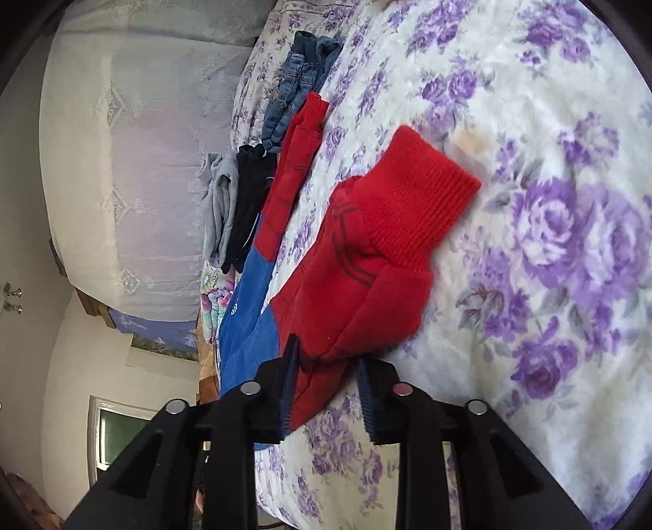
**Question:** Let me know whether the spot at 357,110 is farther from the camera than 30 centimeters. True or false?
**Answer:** false

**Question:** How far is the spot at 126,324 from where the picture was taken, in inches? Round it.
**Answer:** 58 inches

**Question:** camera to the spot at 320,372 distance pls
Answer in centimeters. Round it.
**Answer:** 13 centimeters

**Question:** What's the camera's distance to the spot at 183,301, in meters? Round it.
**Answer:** 1.27 meters

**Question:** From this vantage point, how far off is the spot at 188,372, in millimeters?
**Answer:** 1740 millimeters

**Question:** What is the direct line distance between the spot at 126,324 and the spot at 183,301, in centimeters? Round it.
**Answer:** 81 centimeters

